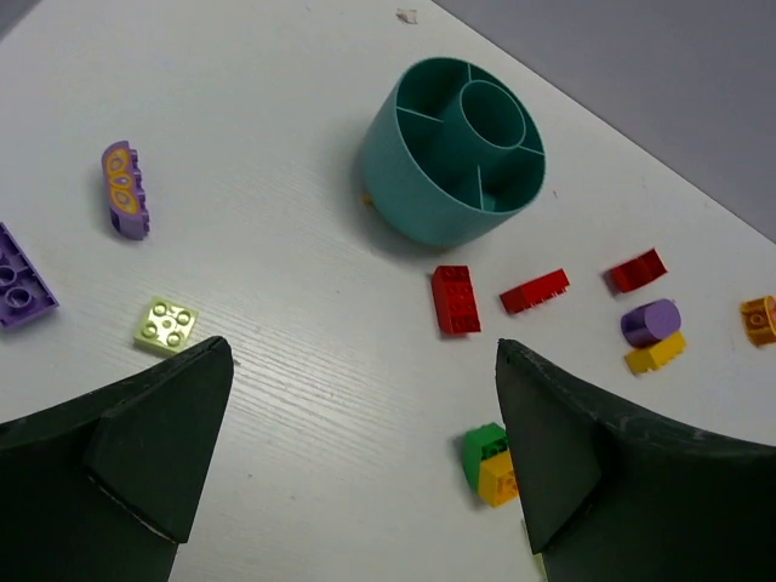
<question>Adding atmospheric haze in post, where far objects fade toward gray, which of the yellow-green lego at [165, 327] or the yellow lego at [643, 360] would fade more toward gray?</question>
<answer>The yellow lego.</answer>
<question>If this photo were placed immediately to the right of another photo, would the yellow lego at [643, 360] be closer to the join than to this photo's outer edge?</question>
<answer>No.</answer>
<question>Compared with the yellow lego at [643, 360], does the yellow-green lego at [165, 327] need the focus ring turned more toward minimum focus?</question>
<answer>Yes.</answer>
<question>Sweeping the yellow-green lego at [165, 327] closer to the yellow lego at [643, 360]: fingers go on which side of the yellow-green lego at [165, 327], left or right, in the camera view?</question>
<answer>Left.</answer>
